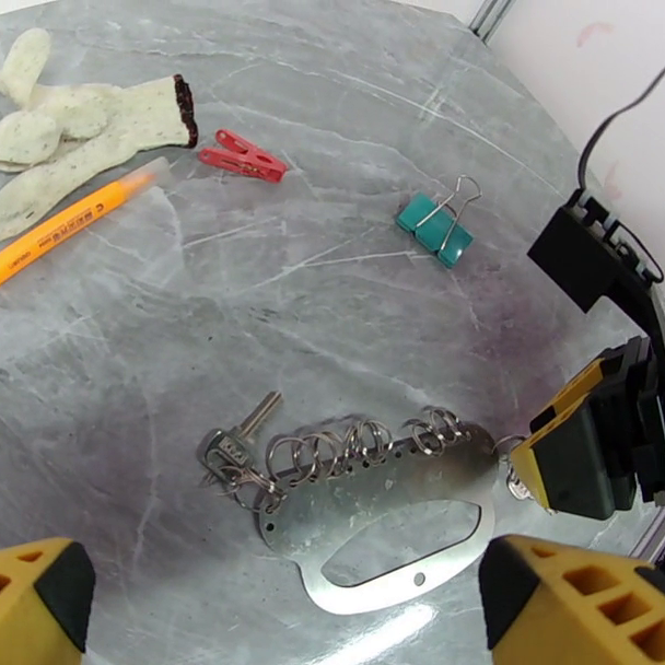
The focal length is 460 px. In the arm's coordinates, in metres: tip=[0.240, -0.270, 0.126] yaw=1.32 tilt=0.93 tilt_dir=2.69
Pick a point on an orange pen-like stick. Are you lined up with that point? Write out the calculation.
Orange pen-like stick: pixel (98, 203)
Going straight down, the gripper lands at: (224, 549)
Offset right in the image ≈ -0.086 m
Offset up in the image ≈ 0.175 m
Image right, in the arm's axes = (cos(yaw), sin(yaw)) = (cos(1.32), sin(1.32)) = (0.248, 0.969)
Image up, in the arm's axes = (-sin(yaw), cos(yaw)) = (-0.969, 0.248)
Move = offset right * image right + offset up * image up = -0.086 * (0.248, 0.969) + 0.175 * (-0.969, 0.248) = (-0.191, -0.040) m
New position = tip + move = (0.240, -0.270) + (-0.191, -0.040) = (0.049, -0.310) m
Length of the move = sqrt((-0.191)^2 + (-0.040)^2) = 0.195 m
Lined up (within 0.02 m)? 0.195 >= 0.02, so no
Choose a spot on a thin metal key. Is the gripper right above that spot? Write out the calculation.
Thin metal key: pixel (225, 455)
Going straight down, the gripper lands at: (224, 549)
Offset right in the image ≈ -0.001 m
Offset up in the image ≈ 0.046 m
Image right, in the arm's axes = (cos(yaw), sin(yaw)) = (cos(1.32), sin(1.32)) = (0.248, 0.969)
Image up, in the arm's axes = (-sin(yaw), cos(yaw)) = (-0.969, 0.248)
Move = offset right * image right + offset up * image up = -0.001 * (0.248, 0.969) + 0.046 * (-0.969, 0.248) = (-0.045, 0.010) m
New position = tip + move = (0.240, -0.270) + (-0.045, 0.010) = (0.195, -0.260) m
Length of the move = sqrt((-0.045)^2 + 0.010^2) = 0.046 m
Lined up (within 0.02 m)? 0.046 >= 0.02, so no
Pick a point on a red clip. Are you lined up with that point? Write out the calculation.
Red clip: pixel (241, 158)
Going straight down, the gripper lands at: (224, 549)
Offset right in the image ≈ -0.006 m (measured in the arm's xy plane; from this camera angle, the point appears right of the landing spot)
Offset up in the image ≈ 0.229 m
Image right, in the arm's axes = (cos(yaw), sin(yaw)) = (cos(1.32), sin(1.32)) = (0.248, 0.969)
Image up, in the arm's axes = (-sin(yaw), cos(yaw)) = (-0.969, 0.248)
Move = offset right * image right + offset up * image up = -0.006 * (0.248, 0.969) + 0.229 * (-0.969, 0.248) = (-0.223, 0.051) m
New position = tip + move = (0.240, -0.270) + (-0.223, 0.051) = (0.017, -0.219) m
Length of the move = sqrt((-0.223)^2 + 0.051^2) = 0.229 m
Lined up (within 0.02 m)? 0.229 >= 0.02, so no
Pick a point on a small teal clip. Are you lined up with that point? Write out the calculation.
Small teal clip: pixel (430, 220)
Going straight down, the gripper lands at: (224, 549)
Offset right in the image ≈ 0.128 m
Offset up in the image ≈ 0.208 m
Image right, in the arm's axes = (cos(yaw), sin(yaw)) = (cos(1.32), sin(1.32)) = (0.248, 0.969)
Image up, in the arm's axes = (-sin(yaw), cos(yaw)) = (-0.969, 0.248)
Move = offset right * image right + offset up * image up = 0.128 * (0.248, 0.969) + 0.208 * (-0.969, 0.248) = (-0.170, 0.176) m
New position = tip + move = (0.240, -0.270) + (-0.170, 0.176) = (0.070, -0.094) m
Length of the move = sqrt((-0.170)^2 + 0.176^2) = 0.245 m
Lined up (within 0.02 m)? 0.245 >= 0.02, so no
